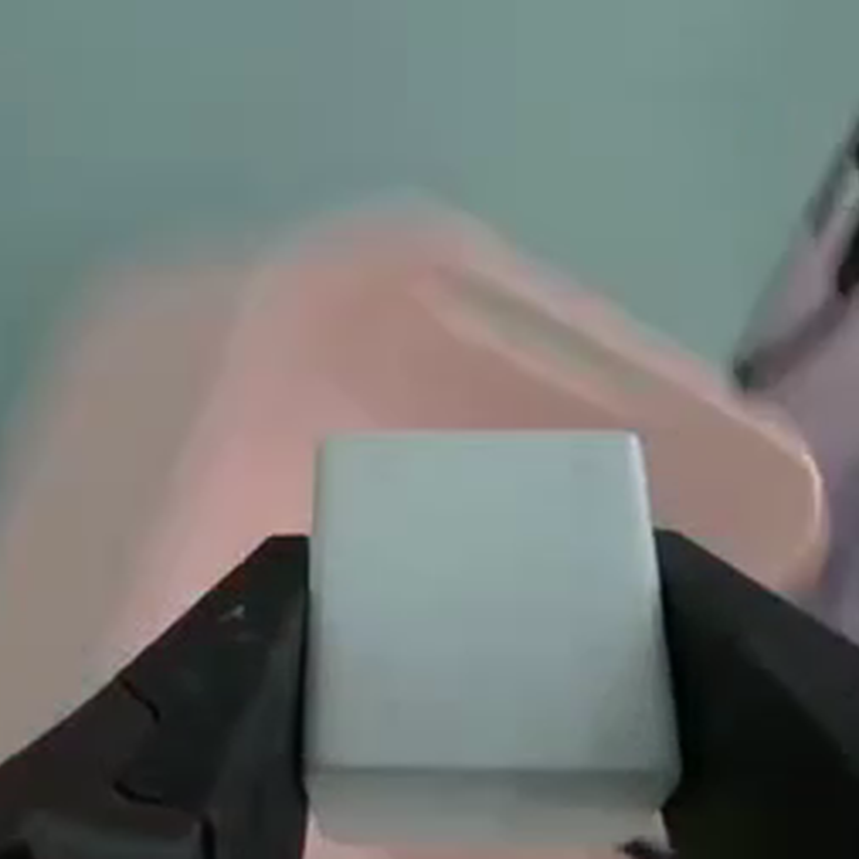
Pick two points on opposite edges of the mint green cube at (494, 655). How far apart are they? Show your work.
True span ≈ 3.6 cm
Opposite edges: (494, 432), (494, 847)
Span in pixels = 847 - 432 = 415 px
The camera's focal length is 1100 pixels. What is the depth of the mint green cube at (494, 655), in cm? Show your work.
Distance from the camera = focal length · true span / span in pixels = 1100 · 3.6 / 415 = 9.5 cm
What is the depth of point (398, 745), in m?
0.087
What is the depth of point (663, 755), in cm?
8.5
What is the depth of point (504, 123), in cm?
26.3
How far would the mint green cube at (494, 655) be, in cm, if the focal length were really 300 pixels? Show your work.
Distance from the camera = focal length · true span / span in pixels = 300 · 3.6 / 415 = 2.6 cm
